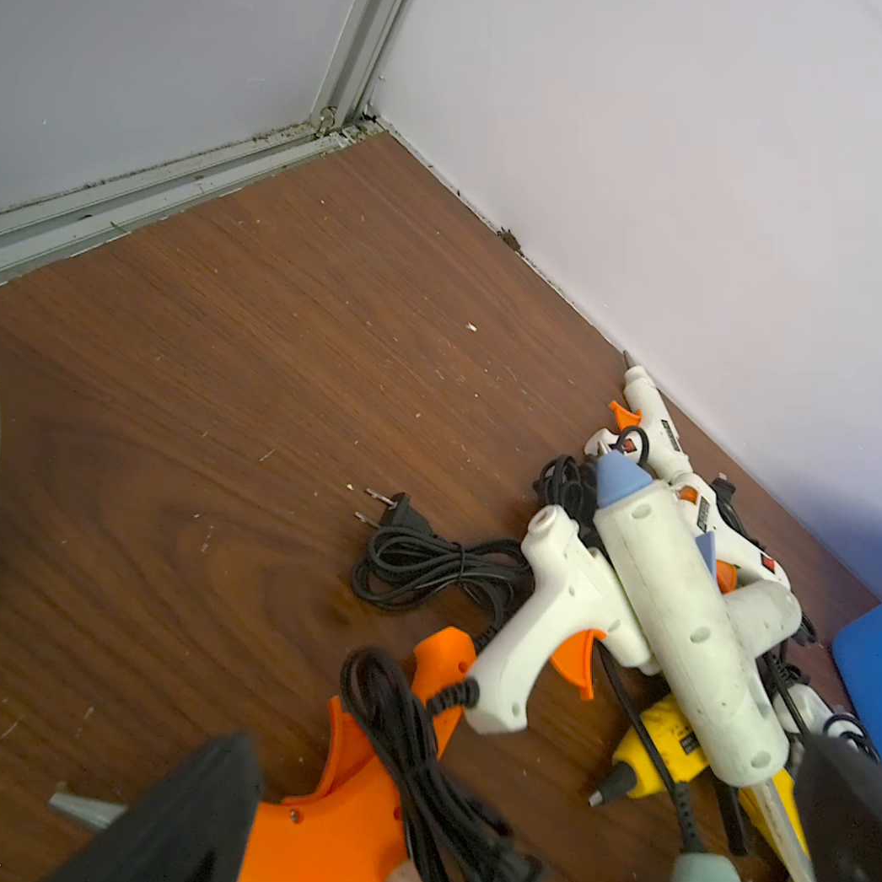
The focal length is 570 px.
### Along the gripper's forward direction, how far do the fingertips have left to the orange trigger at <578, 643>? Give it in millimetres.
125 millimeters.

### Which direction, left or right, aligns the end effector with the orange trigger at <578, 643>?
Right.

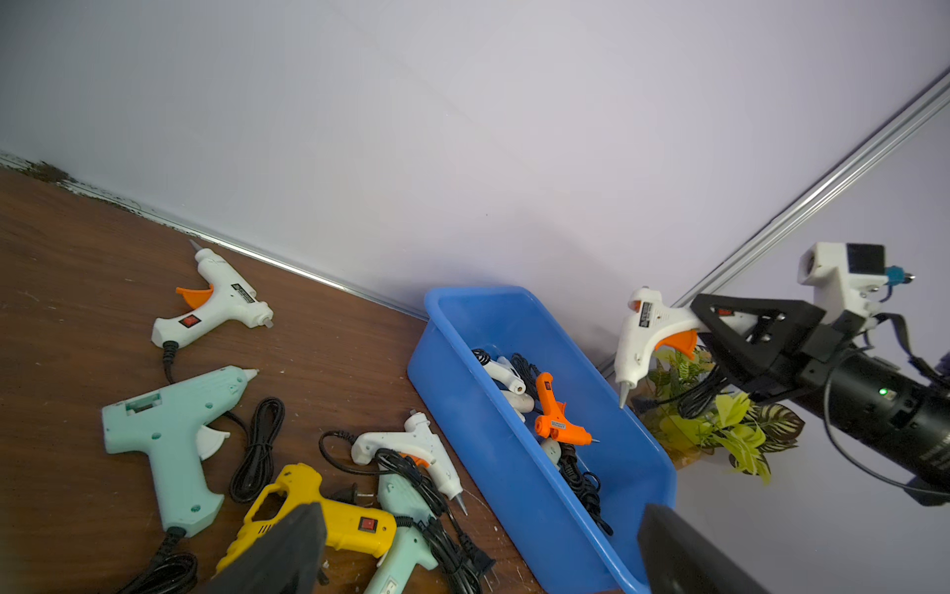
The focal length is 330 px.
### Along the gripper's forward direction, how far do the fingertips have left to the yellow glue gun at <361, 528>? Give it in millimetres.
116 millimeters.

### Which direction, left or right, aligns the end effector with the mint glue gun at <153, 423>?
Left.

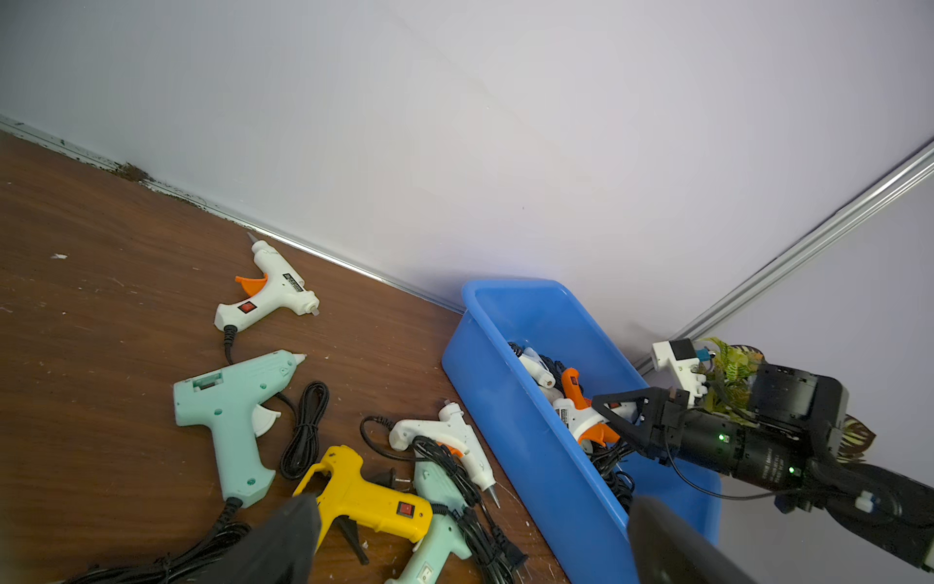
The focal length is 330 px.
### Along the gripper's forward direction, how far do the fingertips have left to the yellow glue gun at <390, 512>? Give it in millimetres.
119 millimeters.

### Which direction, left or right, aligns the end effector with the yellow glue gun at <390, 512>?
Left.

